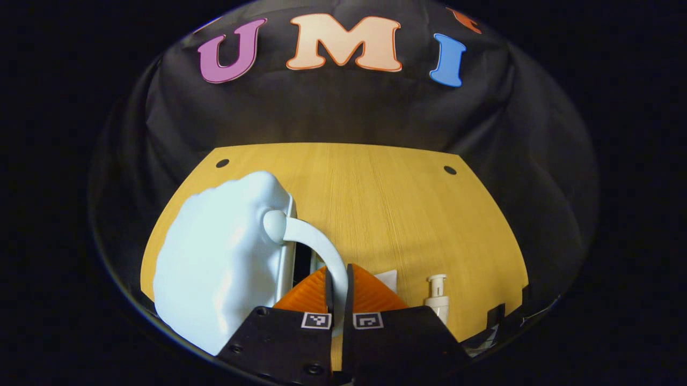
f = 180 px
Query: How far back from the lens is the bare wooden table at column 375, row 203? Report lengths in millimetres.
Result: 361 millimetres
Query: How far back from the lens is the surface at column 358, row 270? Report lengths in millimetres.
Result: 126 millimetres
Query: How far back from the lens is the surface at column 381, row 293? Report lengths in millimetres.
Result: 93 millimetres
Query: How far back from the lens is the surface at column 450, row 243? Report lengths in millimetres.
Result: 290 millimetres
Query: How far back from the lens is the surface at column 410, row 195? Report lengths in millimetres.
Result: 385 millimetres
